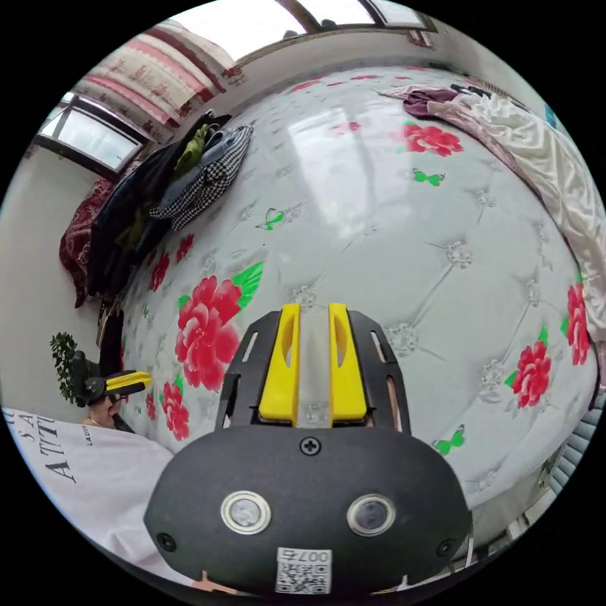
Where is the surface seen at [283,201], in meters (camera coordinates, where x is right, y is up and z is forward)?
(-0.034, 0.181, 0.265)

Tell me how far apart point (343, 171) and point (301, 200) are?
8.5 centimetres

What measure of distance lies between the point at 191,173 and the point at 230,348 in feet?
1.27

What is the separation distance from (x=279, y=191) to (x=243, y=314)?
0.22m

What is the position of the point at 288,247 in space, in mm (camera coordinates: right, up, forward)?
(-22, 85, 236)

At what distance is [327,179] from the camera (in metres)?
0.24

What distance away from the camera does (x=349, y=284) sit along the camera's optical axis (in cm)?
19.0

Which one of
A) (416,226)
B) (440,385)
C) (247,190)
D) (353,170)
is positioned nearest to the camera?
(440,385)

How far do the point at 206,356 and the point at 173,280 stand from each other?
0.826 feet

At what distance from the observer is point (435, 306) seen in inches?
5.85

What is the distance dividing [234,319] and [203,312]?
0.278 ft

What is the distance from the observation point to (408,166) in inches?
7.36

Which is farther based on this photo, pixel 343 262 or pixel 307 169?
pixel 307 169

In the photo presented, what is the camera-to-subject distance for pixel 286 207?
25.8 centimetres

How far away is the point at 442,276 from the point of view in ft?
0.49

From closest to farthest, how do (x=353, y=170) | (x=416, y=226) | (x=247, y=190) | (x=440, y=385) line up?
(x=440, y=385), (x=416, y=226), (x=353, y=170), (x=247, y=190)

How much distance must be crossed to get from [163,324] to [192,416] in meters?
0.23

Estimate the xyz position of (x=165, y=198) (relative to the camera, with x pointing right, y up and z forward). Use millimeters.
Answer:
(-334, 267, 297)

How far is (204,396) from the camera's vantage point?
9.63 inches

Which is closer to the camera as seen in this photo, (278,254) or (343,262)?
(343,262)

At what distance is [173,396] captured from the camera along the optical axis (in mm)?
284

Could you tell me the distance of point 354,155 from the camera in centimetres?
23.0

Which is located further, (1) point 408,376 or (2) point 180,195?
(2) point 180,195
